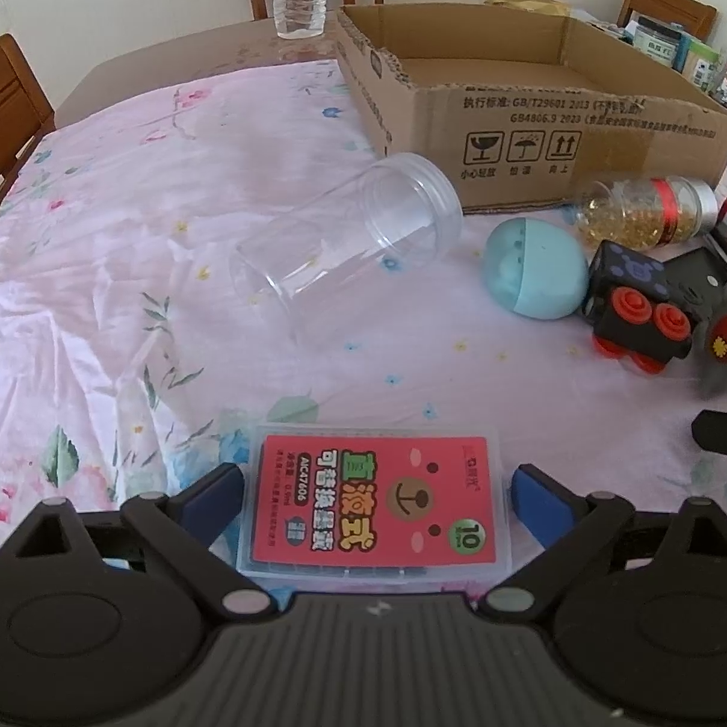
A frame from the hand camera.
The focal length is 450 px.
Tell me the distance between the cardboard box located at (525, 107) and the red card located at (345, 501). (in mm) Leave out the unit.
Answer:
188
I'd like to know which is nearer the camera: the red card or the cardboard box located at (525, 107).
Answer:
red card
